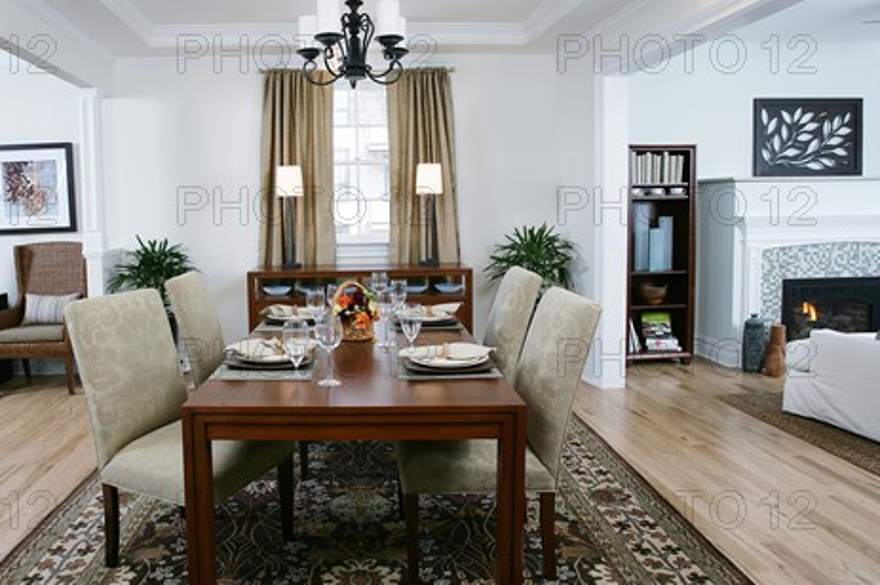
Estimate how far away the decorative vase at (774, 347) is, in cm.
463.9
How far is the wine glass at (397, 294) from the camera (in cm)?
273.0
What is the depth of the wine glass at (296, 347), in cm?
207.0
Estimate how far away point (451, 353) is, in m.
2.203
